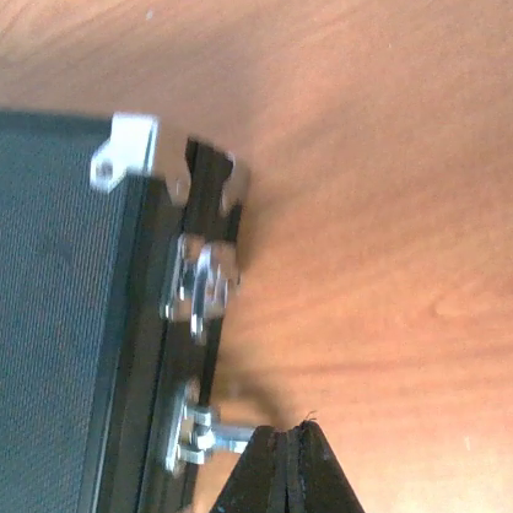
(1) Q: in the tool frame, how should the end effector translate to align with the chrome latch at pixel 201,279? Use mm. Return JSON. Positive means right and down.
Solution: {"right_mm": -27, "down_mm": -5}
(2) Q: in the tool frame, how should the end effector translate to align with the silver latch at pixel 145,146? Use mm. Return JSON. Positive means right and down.
Solution: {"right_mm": -40, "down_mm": -46}
(3) How far to go forward till I'm level with the chrome latch at pixel 201,279? Use mm. Return JSON.
Solution: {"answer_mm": 67}
(4) With 200mm more along my pointing direction, would I still be short of the silver latch at pixel 145,146? Return JSON.
Solution: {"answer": false}
